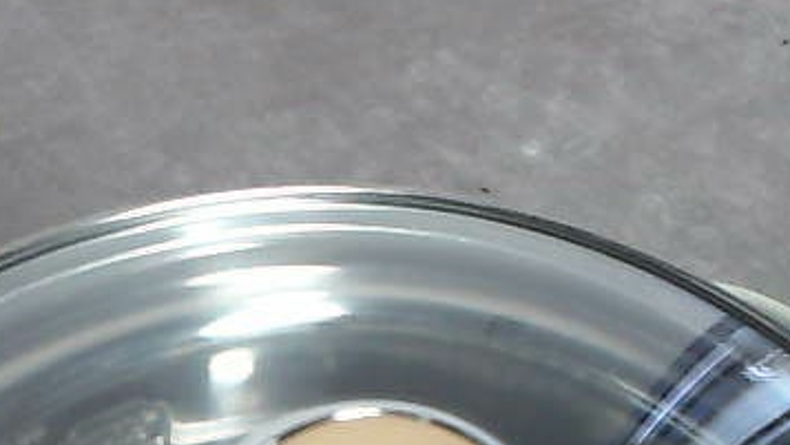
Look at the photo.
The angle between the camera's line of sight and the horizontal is 43 degrees.
